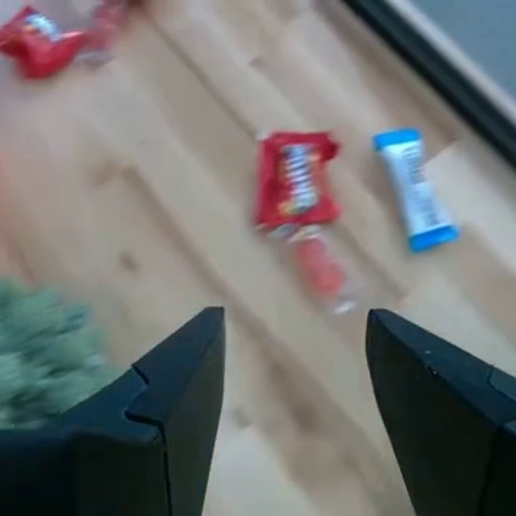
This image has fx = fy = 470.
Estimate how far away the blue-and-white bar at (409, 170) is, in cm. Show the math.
True size ≈ 9.5 cm
Endpoints: (395, 129), (435, 245)
Size in the image = √((435 - 395)² + (245 - 129)²) = 123 px
Distance = focal length × true size / size in the image = 470 × 9.5 / 123 = 36.3 cm
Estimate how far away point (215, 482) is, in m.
0.327
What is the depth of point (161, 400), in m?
0.064
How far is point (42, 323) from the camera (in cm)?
26.3
